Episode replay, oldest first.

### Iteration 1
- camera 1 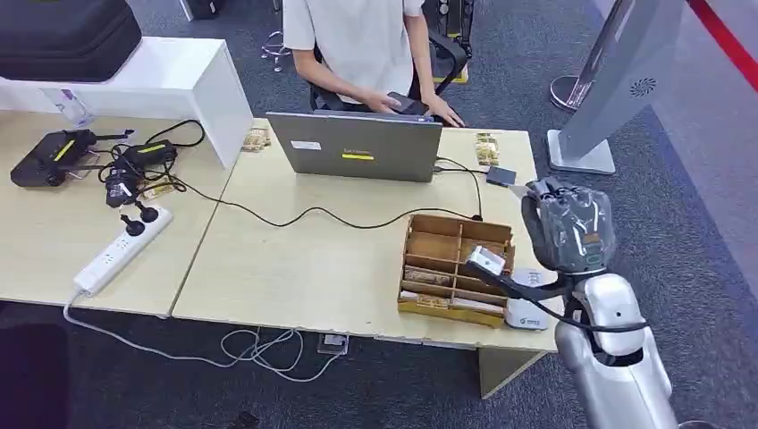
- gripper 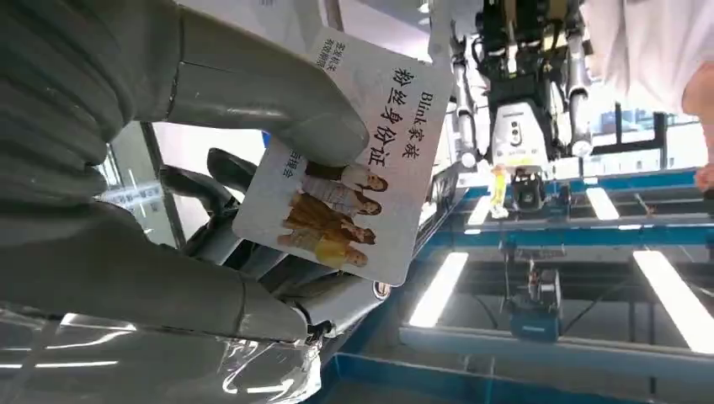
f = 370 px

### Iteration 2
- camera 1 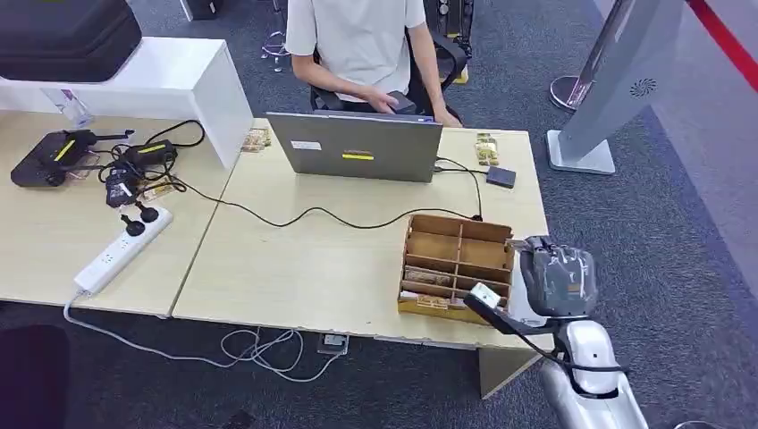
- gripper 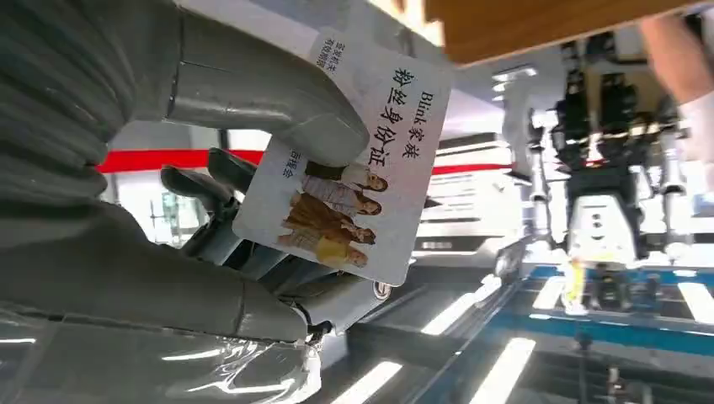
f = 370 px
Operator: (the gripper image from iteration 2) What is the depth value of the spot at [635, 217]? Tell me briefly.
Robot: The spot at [635, 217] lies at roughly 2.11 metres from the camera.
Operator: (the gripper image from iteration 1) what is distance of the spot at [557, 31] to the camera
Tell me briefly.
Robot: In camera coordinates, the spot at [557, 31] has a depth of 2.15 metres.
